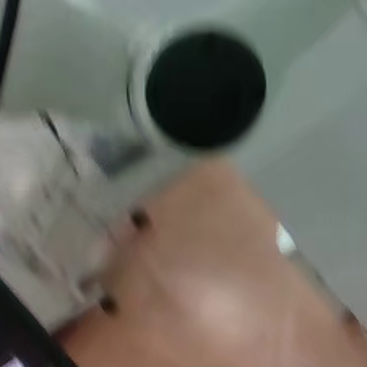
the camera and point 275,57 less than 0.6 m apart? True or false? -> True.
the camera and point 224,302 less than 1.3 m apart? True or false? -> False.
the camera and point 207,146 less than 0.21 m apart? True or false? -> False.
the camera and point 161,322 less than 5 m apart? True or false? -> True.
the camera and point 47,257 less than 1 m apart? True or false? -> False.
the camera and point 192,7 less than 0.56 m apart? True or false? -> False.
